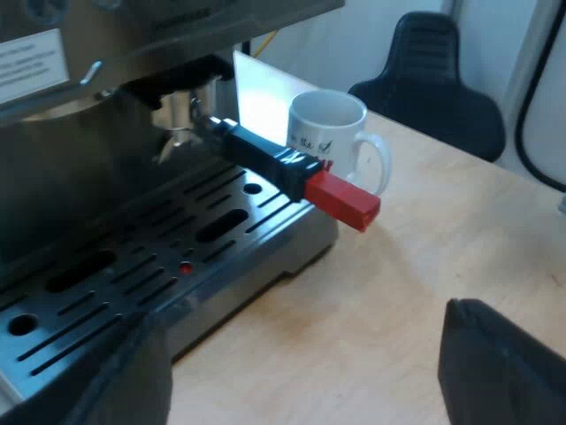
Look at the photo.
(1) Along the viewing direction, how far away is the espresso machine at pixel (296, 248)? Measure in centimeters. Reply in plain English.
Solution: The espresso machine at pixel (296, 248) appears at a camera distance of 46.9 cm.
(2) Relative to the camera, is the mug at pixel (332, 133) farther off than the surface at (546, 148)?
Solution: no
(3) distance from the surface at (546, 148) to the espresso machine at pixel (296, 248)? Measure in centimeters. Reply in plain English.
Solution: The distance from the surface at (546, 148) to the espresso machine at pixel (296, 248) is 116.4 cm.
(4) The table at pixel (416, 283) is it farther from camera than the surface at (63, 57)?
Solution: yes
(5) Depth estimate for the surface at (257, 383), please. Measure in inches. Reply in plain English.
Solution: The camera sees the surface at (257, 383) at a depth of 16.0 in.
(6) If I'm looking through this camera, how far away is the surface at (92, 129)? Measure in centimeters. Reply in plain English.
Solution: From the lens, the surface at (92, 129) is about 40.4 cm away.
